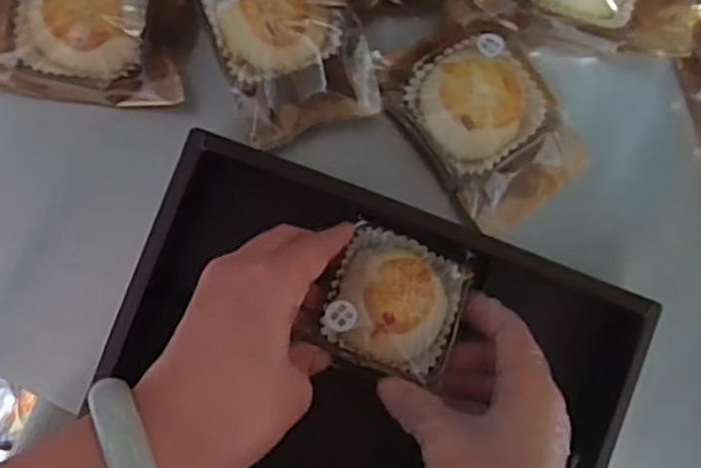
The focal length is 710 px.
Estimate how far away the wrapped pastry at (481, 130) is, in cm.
38.9
